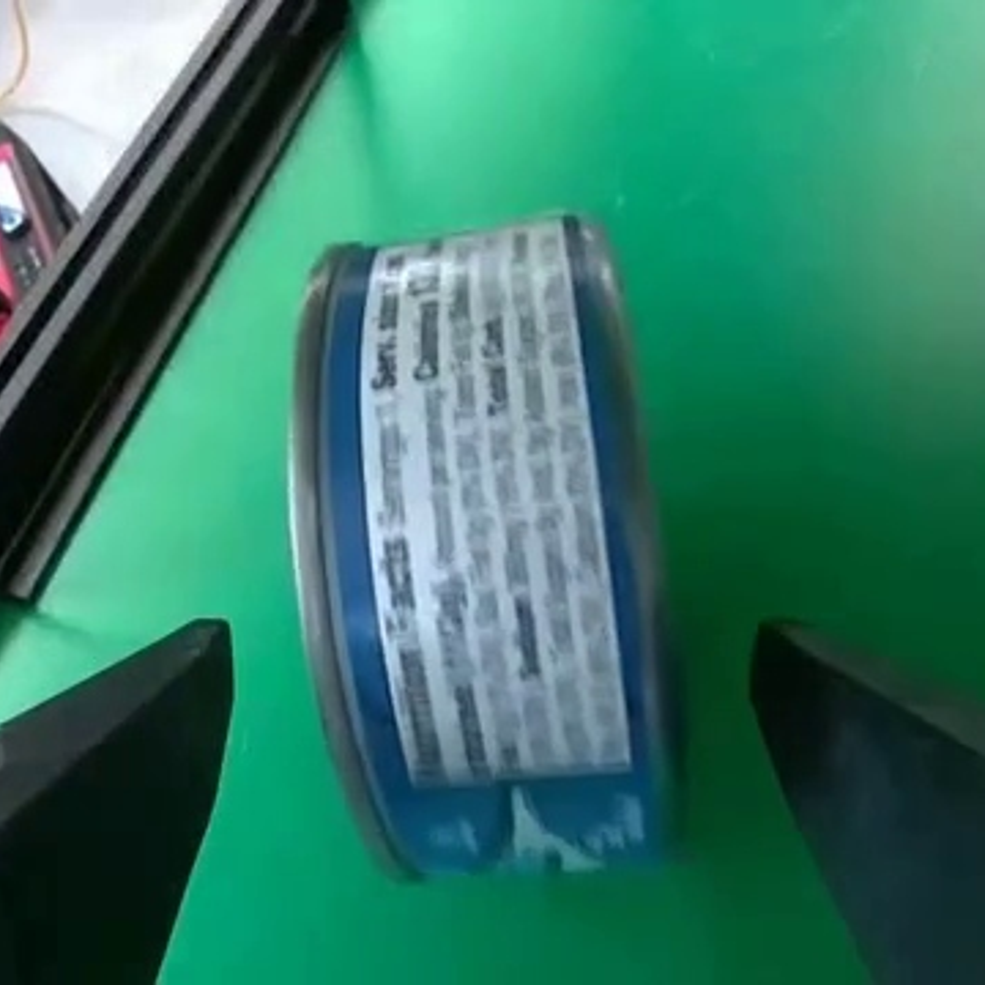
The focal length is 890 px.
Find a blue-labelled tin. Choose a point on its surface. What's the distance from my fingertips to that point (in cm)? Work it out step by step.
Where the fingertips would meet: at (497, 655), depth: about 11.0 cm
Blue-labelled tin: at (474, 537), depth: about 9.3 cm
Forward = object depth - fingertip depth = 9.3 - 11.0 = -1.7 cm
Right of the fingertips: about -0.4 cm
Down from the fingertips: about -1.5 cm
Distance = sqrt(forward^2 + right^2 + down^2) = sqrt((-1.7)^2 + (-0.4)^2 + (-1.5)^2) = 2.3 cm
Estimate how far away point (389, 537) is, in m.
0.095
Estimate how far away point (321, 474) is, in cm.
9.8
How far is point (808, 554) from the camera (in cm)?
15.3
